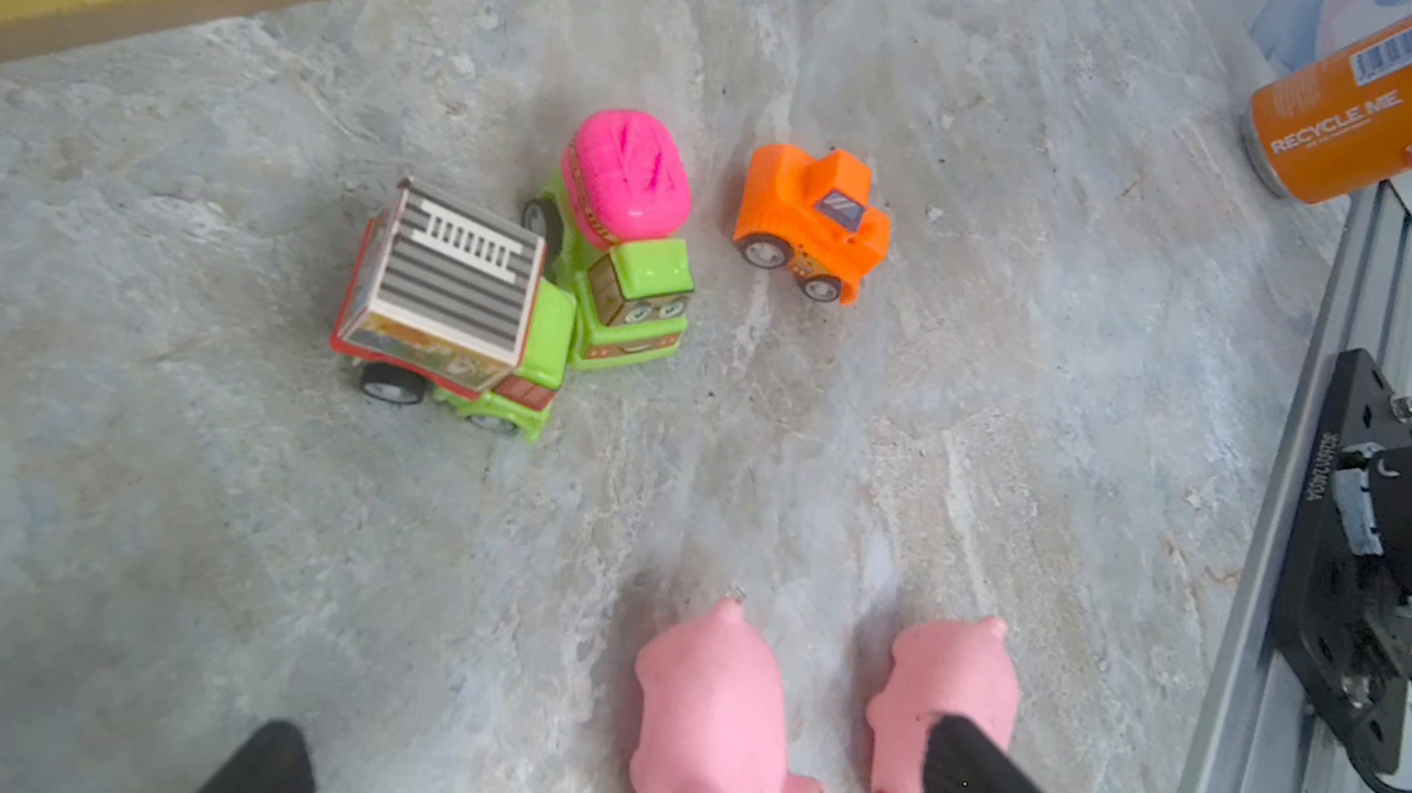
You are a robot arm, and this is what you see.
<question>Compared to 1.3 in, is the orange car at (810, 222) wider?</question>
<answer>Yes</answer>
